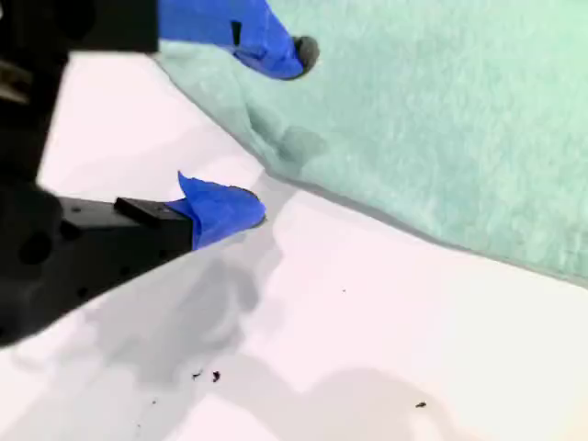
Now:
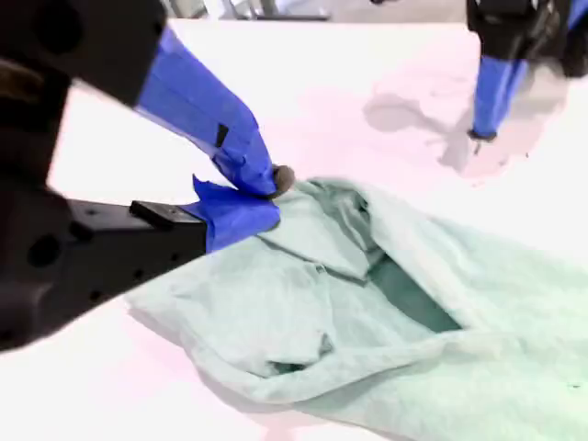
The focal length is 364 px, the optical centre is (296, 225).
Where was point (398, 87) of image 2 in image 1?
out of view
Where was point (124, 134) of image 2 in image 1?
out of view
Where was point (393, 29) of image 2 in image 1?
out of view
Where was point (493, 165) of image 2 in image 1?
out of view
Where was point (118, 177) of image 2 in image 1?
out of view
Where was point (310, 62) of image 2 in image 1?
out of view
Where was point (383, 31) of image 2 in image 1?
out of view
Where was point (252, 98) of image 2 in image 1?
out of view
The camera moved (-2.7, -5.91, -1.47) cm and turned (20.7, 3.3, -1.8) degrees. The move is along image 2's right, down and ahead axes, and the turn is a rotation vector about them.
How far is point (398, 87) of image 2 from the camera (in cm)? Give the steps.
In image 1: out of view, so can't triangulate
Depth ≈ 28.6 cm
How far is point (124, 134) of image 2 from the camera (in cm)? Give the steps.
In image 1: out of view, so can't triangulate
Depth ≈ 38.7 cm
